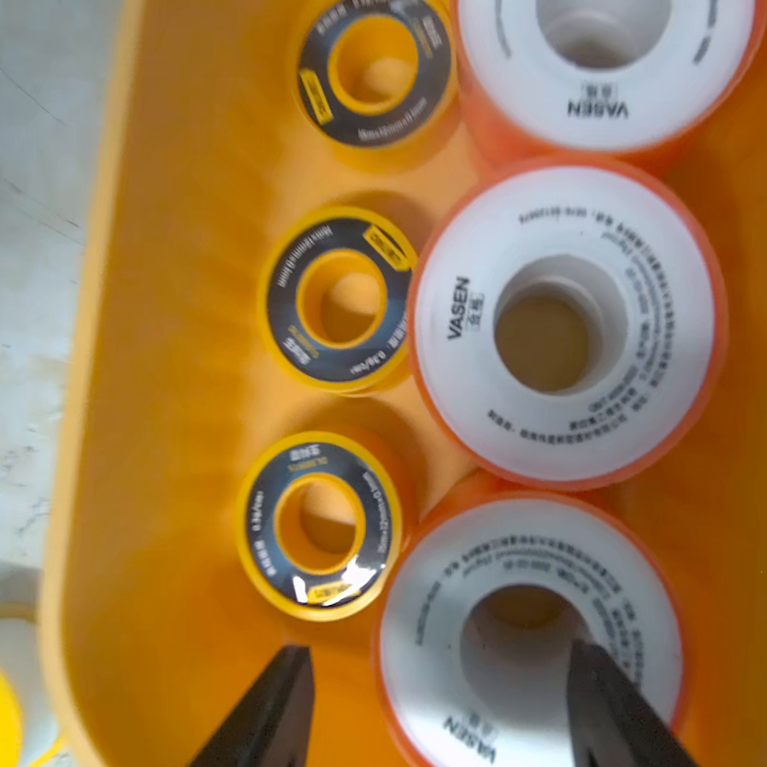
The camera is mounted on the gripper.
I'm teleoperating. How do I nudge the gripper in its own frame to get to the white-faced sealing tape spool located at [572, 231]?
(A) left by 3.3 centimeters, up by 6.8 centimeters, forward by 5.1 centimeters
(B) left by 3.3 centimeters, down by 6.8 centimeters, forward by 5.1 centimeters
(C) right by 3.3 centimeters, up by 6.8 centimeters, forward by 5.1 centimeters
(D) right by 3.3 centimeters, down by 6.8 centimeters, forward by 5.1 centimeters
C
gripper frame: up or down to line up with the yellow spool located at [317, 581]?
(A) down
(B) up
A
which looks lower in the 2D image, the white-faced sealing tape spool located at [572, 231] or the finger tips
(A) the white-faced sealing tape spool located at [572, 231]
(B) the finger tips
B
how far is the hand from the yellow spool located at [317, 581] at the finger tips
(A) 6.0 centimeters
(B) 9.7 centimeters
A
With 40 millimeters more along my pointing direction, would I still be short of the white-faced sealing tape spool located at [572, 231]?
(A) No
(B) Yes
B
